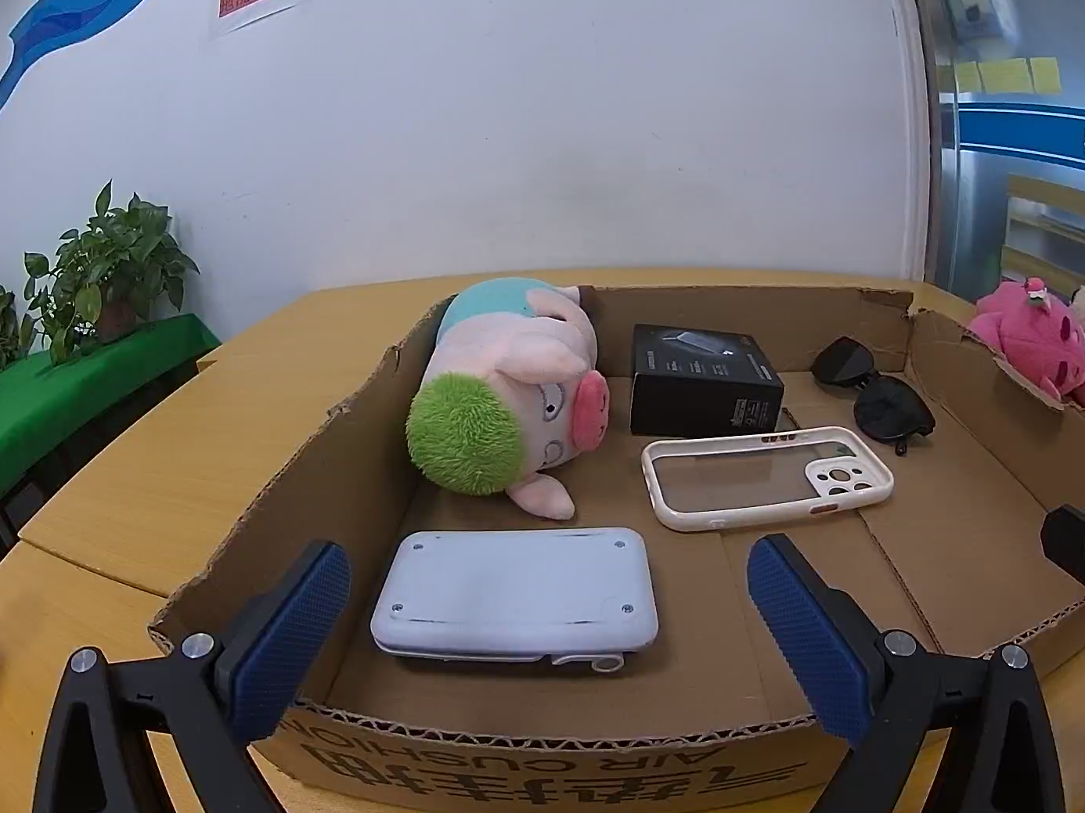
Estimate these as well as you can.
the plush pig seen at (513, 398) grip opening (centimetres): 9.8
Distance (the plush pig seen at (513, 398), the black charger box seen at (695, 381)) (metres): 0.129
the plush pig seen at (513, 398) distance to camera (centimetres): 22.7
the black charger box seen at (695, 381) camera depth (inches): 11.6
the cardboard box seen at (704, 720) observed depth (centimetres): 13.9
